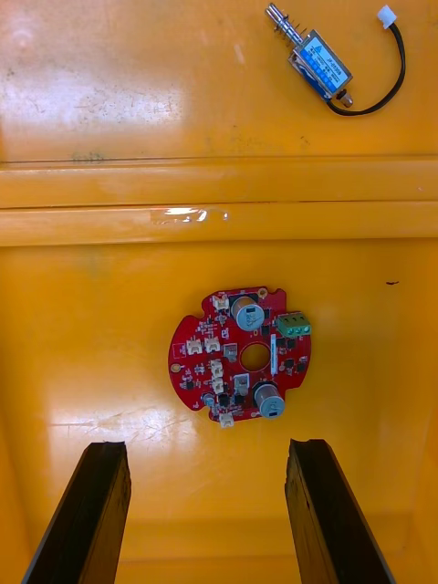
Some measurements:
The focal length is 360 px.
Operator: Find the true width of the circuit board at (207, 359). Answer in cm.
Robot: 9
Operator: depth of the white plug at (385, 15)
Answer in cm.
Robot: 18
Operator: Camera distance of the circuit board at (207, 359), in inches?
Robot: 9
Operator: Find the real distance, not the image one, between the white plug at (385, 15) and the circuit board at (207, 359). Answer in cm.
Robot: 21
